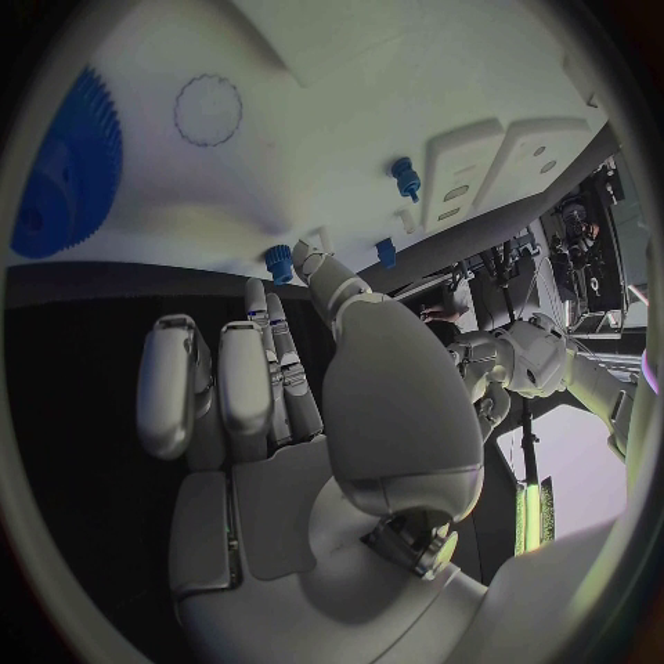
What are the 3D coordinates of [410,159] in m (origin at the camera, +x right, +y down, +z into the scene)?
(0.049, -0.082, 0.086)

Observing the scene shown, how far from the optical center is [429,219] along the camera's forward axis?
0.152m

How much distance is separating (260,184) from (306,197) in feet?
0.095

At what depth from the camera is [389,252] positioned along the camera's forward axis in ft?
0.617

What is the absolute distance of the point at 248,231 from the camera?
103mm

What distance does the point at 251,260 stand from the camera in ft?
0.441

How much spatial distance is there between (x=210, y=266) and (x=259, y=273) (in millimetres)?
49

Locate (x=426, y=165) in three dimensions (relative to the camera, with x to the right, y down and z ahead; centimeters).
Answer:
(6.3, -8.4, 9.0)

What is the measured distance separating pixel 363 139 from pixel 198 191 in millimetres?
77

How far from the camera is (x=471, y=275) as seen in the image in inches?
44.06

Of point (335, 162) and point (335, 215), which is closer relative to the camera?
point (335, 162)

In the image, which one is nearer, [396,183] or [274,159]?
[274,159]

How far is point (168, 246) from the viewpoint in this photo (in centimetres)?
7.8

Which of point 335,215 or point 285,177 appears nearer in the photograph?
point 285,177

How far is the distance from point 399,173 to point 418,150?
0.055ft

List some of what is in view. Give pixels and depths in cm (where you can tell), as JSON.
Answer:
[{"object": "toothed blue wheel", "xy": [67, 173]}, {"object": "small blue peg", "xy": [280, 262], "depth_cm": 13.3}]

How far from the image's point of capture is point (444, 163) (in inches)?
3.27

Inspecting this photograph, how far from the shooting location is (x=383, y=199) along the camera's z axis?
0.397 ft
